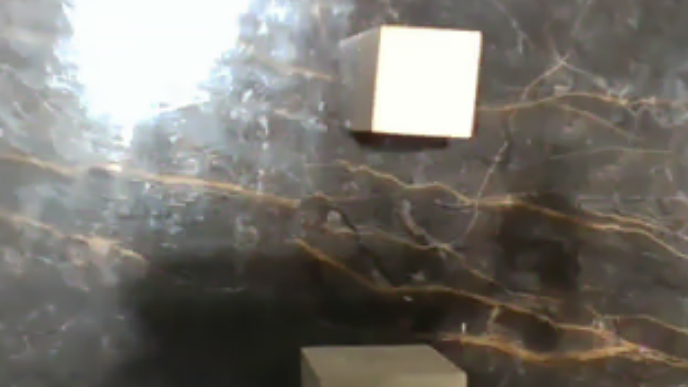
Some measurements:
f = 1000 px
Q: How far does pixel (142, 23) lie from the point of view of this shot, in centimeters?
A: 31 cm
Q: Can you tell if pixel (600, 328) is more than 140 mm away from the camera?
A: yes
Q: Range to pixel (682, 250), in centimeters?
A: 34 cm
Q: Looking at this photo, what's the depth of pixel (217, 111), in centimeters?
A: 31 cm
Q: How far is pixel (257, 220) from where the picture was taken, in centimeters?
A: 32 cm
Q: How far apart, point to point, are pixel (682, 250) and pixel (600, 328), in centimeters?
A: 4 cm
